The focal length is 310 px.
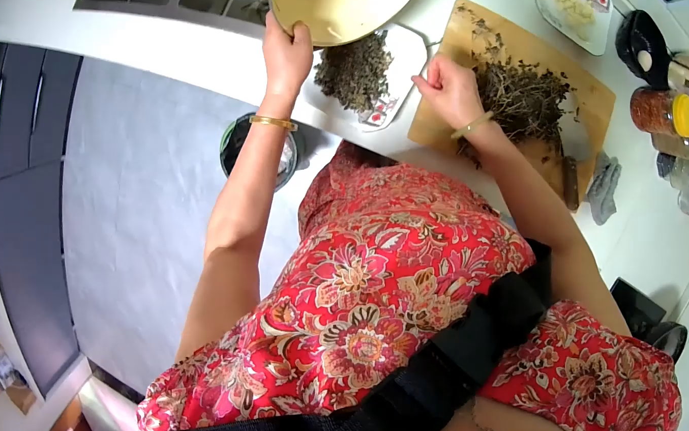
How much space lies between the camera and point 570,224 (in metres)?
0.290

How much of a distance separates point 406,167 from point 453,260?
0.912 ft

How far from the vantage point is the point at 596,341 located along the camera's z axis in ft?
0.428

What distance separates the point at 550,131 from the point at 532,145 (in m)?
0.063

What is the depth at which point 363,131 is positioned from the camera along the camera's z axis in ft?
1.677

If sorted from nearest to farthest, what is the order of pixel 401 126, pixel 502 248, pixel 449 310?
pixel 449 310, pixel 502 248, pixel 401 126

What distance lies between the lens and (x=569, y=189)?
522 millimetres

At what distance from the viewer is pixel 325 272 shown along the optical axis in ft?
0.616

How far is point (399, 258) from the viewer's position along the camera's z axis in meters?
0.198

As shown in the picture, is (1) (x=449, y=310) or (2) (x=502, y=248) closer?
(1) (x=449, y=310)

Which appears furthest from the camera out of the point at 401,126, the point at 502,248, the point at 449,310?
the point at 401,126

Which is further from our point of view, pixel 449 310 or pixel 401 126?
pixel 401 126

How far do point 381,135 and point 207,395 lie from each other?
47.9 centimetres

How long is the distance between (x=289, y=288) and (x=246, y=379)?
0.060 metres

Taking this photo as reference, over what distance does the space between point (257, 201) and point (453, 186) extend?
0.259 m

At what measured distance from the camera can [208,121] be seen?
51.89 inches

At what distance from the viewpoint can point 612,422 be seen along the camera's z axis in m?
0.095

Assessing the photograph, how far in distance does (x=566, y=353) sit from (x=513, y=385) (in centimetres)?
3.9

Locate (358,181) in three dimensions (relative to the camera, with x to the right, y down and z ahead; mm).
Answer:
(20, -48, 448)

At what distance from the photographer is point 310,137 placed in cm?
132.5

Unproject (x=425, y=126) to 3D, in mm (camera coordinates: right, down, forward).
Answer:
(138, -153, 511)

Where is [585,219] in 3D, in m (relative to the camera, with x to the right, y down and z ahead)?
(0.563, 0.006, 0.576)
